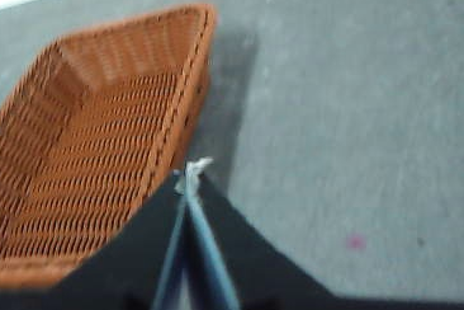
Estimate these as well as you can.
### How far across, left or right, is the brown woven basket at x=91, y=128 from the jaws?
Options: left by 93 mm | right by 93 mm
left by 93 mm

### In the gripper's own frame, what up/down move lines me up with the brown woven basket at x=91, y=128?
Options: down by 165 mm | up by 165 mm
down by 165 mm

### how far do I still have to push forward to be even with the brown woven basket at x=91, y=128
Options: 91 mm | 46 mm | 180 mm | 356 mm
356 mm

